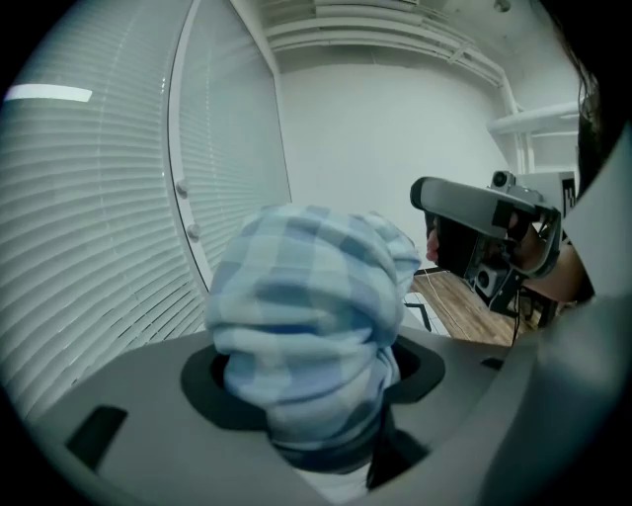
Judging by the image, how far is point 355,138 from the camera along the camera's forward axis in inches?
43.93

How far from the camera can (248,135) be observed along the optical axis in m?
0.569

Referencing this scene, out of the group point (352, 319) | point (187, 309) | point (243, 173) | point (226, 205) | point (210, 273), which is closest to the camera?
point (352, 319)

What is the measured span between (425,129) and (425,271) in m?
1.635

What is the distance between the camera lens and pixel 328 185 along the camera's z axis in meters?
1.246

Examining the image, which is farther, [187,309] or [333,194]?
[333,194]

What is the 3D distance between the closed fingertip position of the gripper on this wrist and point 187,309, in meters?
0.349

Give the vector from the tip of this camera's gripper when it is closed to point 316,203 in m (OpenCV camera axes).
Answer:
(0.001, -0.483, 1.184)

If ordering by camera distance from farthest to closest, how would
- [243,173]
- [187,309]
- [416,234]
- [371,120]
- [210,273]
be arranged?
[416,234] > [371,120] > [243,173] > [210,273] > [187,309]

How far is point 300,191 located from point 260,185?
1.999 feet

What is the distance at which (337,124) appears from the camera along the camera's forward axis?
42.27 inches

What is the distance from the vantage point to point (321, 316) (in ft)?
0.220

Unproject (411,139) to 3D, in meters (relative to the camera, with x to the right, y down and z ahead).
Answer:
(0.926, -1.076, 1.091)

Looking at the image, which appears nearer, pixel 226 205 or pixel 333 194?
pixel 226 205

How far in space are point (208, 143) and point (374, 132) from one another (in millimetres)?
1371

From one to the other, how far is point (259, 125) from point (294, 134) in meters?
0.537

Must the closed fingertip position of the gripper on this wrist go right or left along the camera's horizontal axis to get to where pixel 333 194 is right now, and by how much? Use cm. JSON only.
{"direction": "right", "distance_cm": 15.1}

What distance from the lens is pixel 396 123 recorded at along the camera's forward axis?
1.048 meters

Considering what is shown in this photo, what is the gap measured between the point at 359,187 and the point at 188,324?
142.5 centimetres

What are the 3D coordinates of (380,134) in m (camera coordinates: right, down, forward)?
(0.598, -1.067, 1.097)

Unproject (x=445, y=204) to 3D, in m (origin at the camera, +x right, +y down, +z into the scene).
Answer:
(0.091, -0.033, 0.082)

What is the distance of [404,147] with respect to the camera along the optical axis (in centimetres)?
112.2

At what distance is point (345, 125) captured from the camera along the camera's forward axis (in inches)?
42.39

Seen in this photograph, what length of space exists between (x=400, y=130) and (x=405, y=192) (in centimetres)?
60.6

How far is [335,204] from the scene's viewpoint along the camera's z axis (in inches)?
51.21

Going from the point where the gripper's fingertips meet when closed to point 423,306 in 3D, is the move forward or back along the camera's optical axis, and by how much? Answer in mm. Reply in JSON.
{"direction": "forward", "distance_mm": 281}

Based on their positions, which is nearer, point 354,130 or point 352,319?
point 352,319
